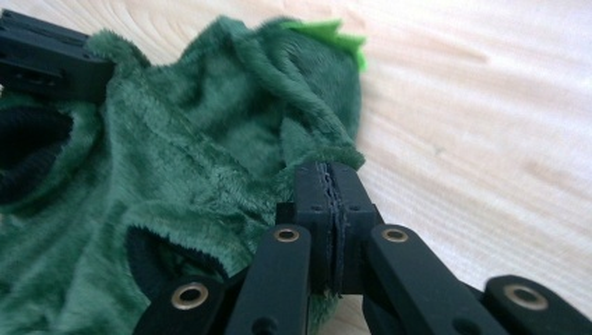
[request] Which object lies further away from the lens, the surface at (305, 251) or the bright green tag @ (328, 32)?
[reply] My answer is the bright green tag @ (328, 32).
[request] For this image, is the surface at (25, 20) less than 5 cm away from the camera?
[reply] no
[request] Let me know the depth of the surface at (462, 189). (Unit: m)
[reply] Looks like 0.128 m.
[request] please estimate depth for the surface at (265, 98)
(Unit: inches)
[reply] Around 5.4 in.
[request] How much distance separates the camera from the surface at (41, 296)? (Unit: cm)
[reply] 9.5 cm.
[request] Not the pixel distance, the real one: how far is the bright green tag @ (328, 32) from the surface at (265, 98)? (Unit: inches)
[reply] approx 1.6 in
